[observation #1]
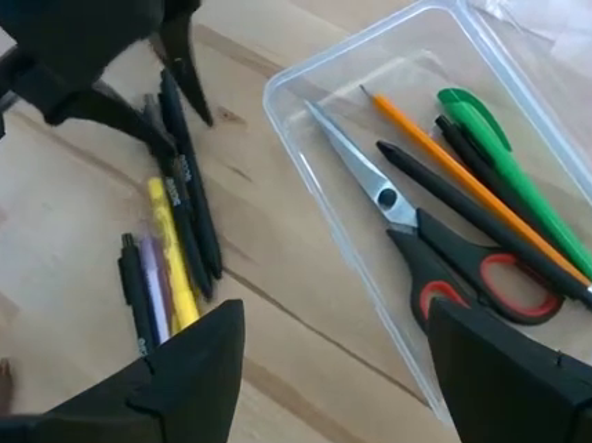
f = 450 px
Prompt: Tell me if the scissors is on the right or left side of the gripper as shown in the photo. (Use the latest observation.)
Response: right

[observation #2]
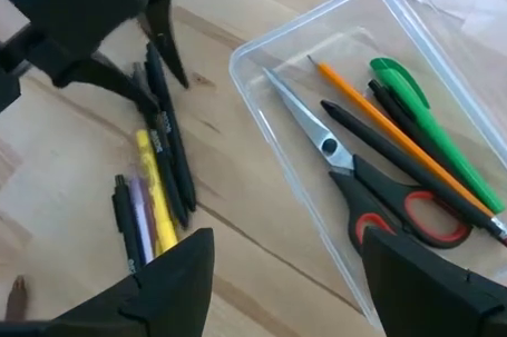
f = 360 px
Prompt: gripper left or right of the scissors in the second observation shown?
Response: left

